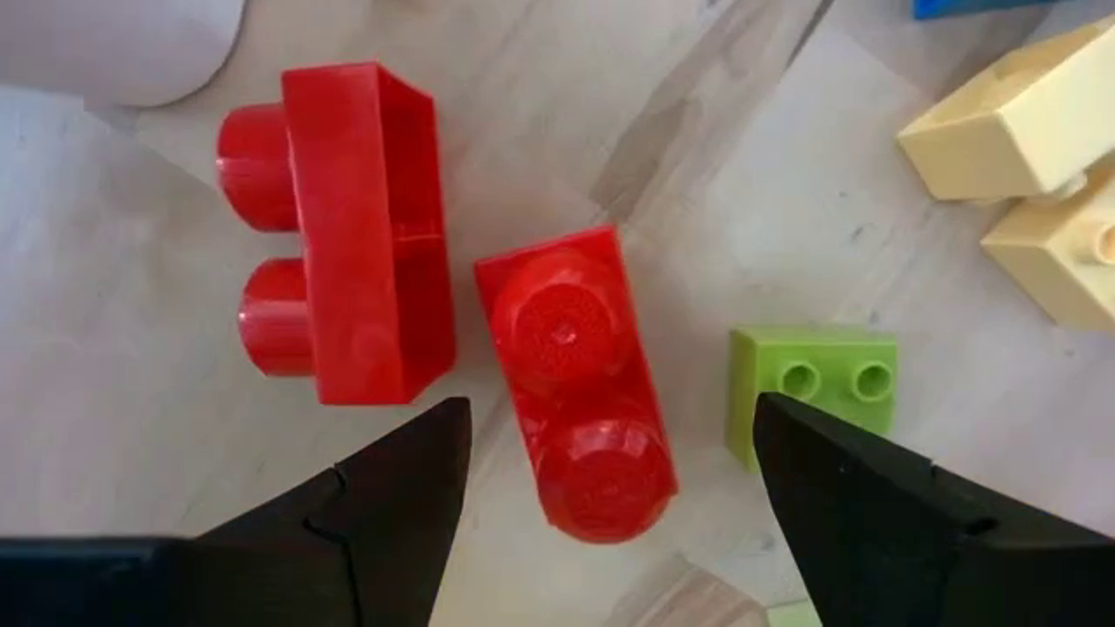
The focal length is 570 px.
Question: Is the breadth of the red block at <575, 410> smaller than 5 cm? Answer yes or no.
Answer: yes

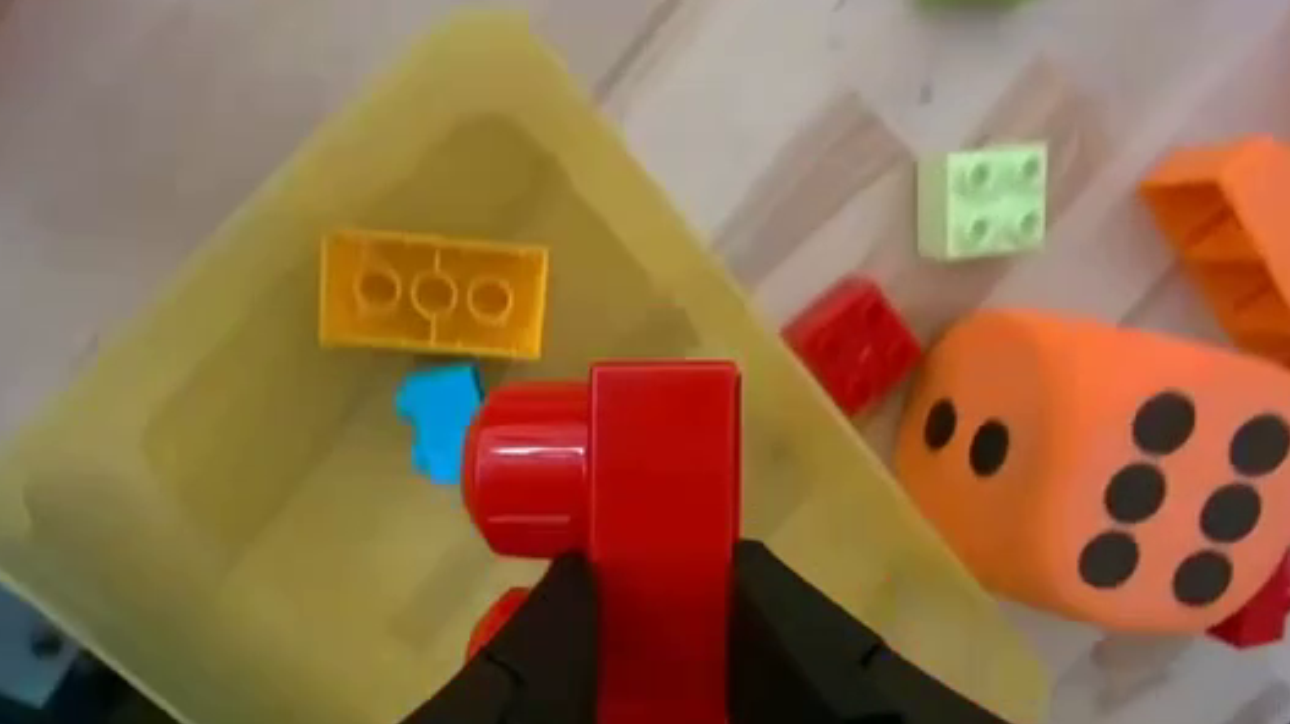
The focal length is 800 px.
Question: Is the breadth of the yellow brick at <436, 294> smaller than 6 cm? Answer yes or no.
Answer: yes

